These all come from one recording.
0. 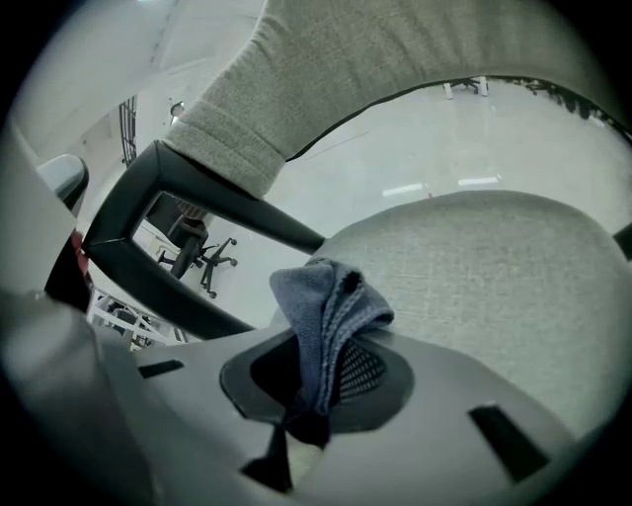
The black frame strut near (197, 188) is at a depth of 10.5 centimetres.
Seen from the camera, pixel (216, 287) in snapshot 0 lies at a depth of 125.9 centimetres.
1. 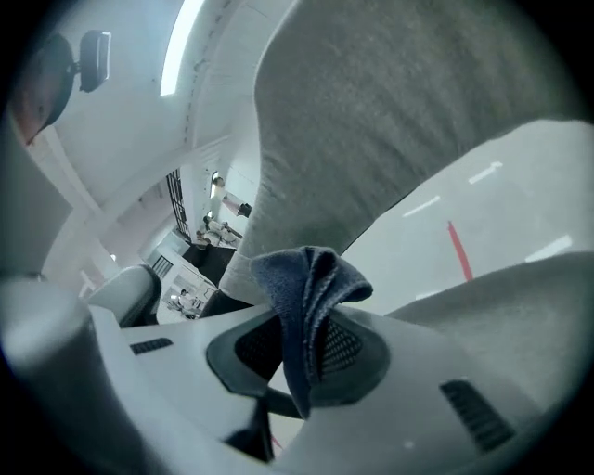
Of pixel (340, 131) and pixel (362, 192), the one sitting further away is pixel (362, 192).
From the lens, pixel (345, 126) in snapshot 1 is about 11.5 centimetres away.
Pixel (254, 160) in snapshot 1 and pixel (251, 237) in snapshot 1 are 391.6 centimetres apart.
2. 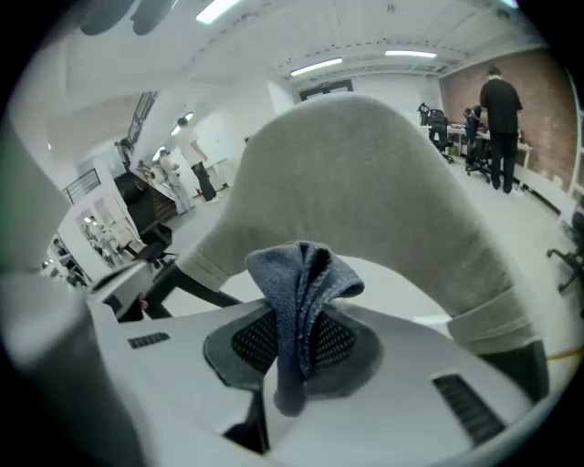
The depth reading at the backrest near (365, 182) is 16.0 centimetres.
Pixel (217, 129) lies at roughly 292.9 centimetres from the camera.
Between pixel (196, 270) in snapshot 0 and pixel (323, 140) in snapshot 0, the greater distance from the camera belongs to pixel (323, 140) in snapshot 0.
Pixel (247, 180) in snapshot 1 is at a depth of 392.7 centimetres.
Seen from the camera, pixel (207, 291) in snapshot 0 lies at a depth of 114.5 centimetres.
